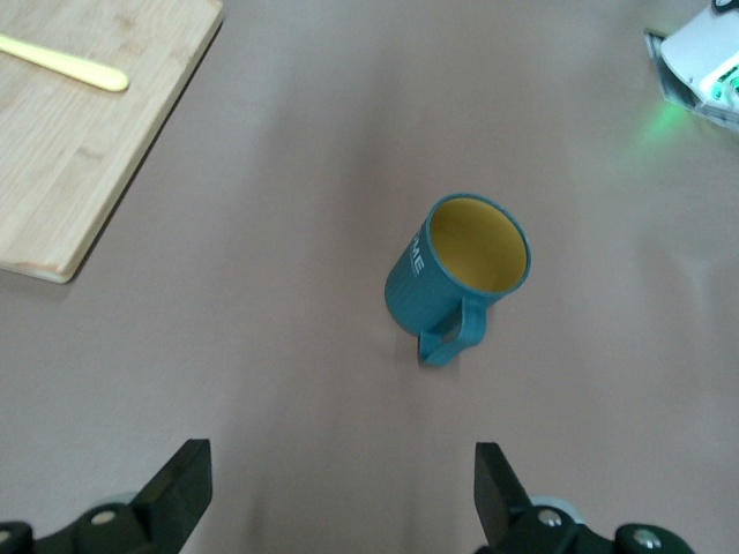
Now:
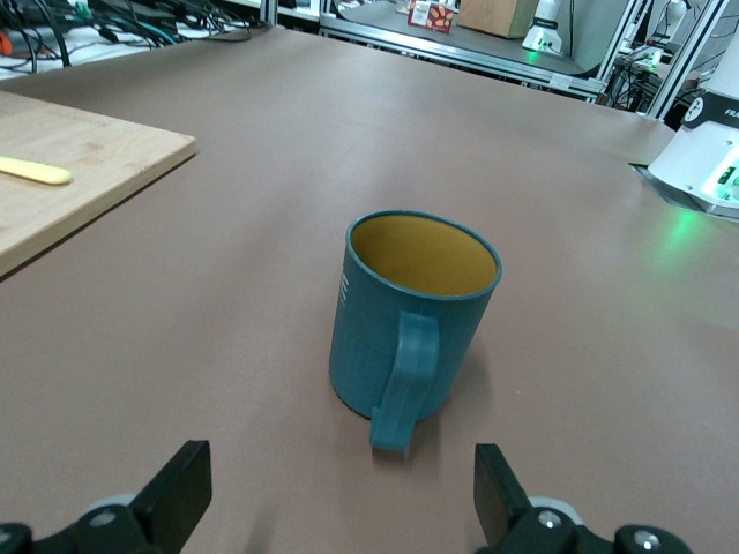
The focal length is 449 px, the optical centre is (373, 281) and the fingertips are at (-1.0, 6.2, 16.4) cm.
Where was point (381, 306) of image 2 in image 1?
[449, 291]
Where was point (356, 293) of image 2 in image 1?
[430, 276]
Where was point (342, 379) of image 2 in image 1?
[399, 309]
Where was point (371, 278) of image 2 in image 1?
[447, 275]
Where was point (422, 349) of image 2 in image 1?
[476, 326]
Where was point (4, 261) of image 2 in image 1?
[112, 198]
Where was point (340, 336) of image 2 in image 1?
[402, 285]
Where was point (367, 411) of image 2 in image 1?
[416, 332]
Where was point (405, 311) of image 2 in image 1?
[466, 298]
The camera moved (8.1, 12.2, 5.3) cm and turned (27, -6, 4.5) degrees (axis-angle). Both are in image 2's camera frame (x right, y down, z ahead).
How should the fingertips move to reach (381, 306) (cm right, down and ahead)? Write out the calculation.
Same point in image 1: (449, 291)
Lens distortion: small
Without the rotation = (449, 291) rotated by (-27, 6, -4.5) degrees = (523, 516)
Shift in y = 516 − 306 = 210 px
Pixels from centre = 516 − 281 = 235 px
Depth = (focal length × move down − pixels from centre × move ahead) ÷ shift = (449 × 12.2 − 235 × 5.3) ÷ 210 = (5477.8 − 1245.5) ÷ 210 = 4232.3 ÷ 210 = 20.2 cm
Right of the camera = (x − centre x) × depth ÷ focal length = (381 − 373) × 20.2 ÷ 449 = 0.4 cm
Down from the camera = (y − centre y) × depth ÷ focal length = (306 − 281) × 20.2 ÷ 449 = 1.1 cm
Offset = (right, down, depth) − fingertips = (0.4, 1.1, 20.2) − (-1.0, 6.2, 16.4) = (1.4, -5.1, 3.8) cm
Between the fingers? no
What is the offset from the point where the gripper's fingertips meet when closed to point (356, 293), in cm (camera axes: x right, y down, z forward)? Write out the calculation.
Same point in image 1: (430, 276)
Lens distortion: small
Without the rotation = (430, 276) rotated by (-27, 6, -4.5) degrees = (497, 498)
Shift in y = 498 − 293 = 205 px
Pixels from centre = 498 − 281 = 217 px
Depth = (focal length × move down − pixels from centre × move ahead) ÷ shift = (449 × 12.2 − 217 × 5.3) ÷ 205 = (5477.8 − 1150.1) ÷ 205 = 4327.7 ÷ 205 = 21.1 cm
Right of the camera = (x − centre x) × depth ÷ focal length = (356 − 373) × 21.1 ÷ 449 = -0.8 cm
Down from the camera = (y − centre y) × depth ÷ focal length = (293 − 281) × 21.1 ÷ 449 = 0.6 cm
Offset = (right, down, depth) − fingertips = (-0.8, 0.6, 21.1) − (-1.0, 6.2, 16.4) = (0.2, -5.6, 4.7) cm
Between the fingers? no
